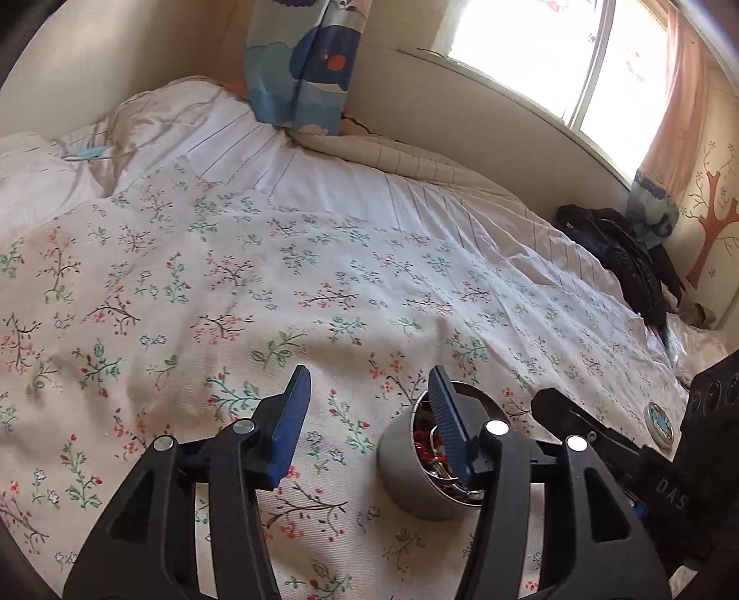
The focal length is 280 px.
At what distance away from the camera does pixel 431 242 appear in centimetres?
47.8

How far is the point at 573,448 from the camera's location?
2.40 inches

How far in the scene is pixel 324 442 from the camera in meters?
0.163

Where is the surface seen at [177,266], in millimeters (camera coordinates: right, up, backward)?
(-185, 33, -232)

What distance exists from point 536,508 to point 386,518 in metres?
0.137

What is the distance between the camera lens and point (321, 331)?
0.223m

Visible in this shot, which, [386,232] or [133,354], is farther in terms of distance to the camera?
[386,232]

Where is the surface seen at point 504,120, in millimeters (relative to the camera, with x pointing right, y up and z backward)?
(496, 651, -791)

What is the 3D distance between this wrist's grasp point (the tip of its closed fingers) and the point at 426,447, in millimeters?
92

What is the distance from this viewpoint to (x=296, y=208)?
451 millimetres

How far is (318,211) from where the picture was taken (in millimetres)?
457

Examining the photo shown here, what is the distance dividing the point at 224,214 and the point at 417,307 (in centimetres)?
26.4

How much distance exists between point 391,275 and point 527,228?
535mm

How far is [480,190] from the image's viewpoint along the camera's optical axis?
0.757 metres

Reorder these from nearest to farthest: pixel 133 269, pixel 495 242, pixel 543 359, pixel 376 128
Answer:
pixel 133 269
pixel 543 359
pixel 495 242
pixel 376 128

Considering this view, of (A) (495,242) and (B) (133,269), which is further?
(A) (495,242)

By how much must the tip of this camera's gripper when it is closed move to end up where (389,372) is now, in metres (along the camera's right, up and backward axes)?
(0.019, -0.025, -0.101)

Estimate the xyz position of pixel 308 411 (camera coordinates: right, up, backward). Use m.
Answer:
(-0.039, -0.073, -0.175)

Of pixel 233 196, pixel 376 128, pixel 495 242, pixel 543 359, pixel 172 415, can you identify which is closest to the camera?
pixel 172 415

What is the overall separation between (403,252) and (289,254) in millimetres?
181

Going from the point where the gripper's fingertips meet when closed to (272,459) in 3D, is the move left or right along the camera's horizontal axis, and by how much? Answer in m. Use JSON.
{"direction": "left", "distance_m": 0.027}

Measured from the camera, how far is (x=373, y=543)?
12.7 cm

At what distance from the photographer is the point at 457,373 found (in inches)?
9.84

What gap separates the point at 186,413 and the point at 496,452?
17.5cm

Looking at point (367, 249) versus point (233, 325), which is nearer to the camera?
point (233, 325)

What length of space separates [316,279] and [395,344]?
0.116 meters

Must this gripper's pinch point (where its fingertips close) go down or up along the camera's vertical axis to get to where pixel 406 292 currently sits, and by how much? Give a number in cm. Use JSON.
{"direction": "up", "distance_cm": 4.4}
